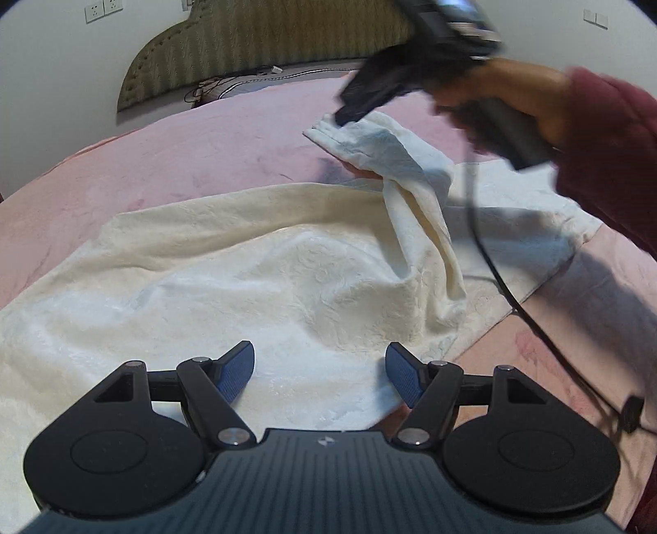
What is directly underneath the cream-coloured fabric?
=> A pink bed covering
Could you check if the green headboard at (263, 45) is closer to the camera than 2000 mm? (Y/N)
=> Y.
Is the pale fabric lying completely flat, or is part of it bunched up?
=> Part of the pale fabric is bunched up and folded over.
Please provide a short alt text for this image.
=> A black two-fingered gripper faces a bed with cream fabric spread over it, while a person's hand holds a dark corded device.
